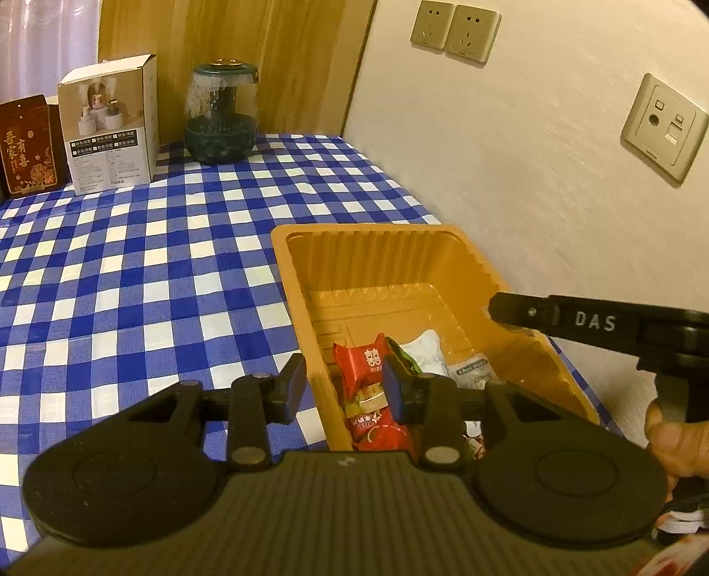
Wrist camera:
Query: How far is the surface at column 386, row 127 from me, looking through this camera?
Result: 566 millimetres
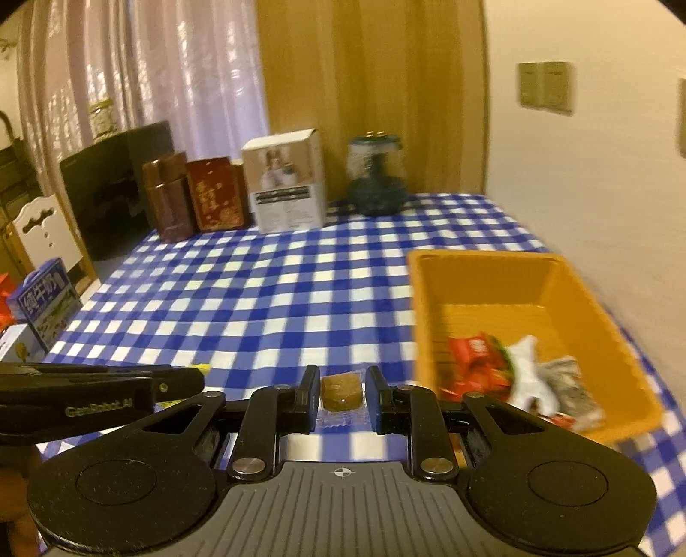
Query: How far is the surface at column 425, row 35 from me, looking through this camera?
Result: 509 millimetres
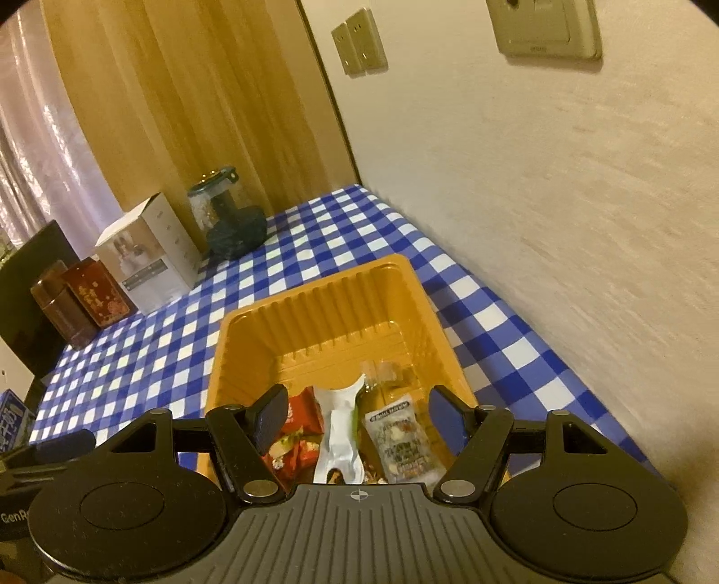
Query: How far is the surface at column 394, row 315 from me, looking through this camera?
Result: 365 millimetres
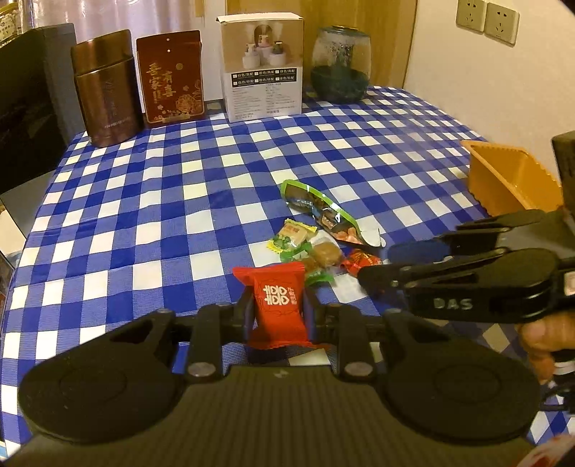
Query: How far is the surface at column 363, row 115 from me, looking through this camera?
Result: 472 millimetres
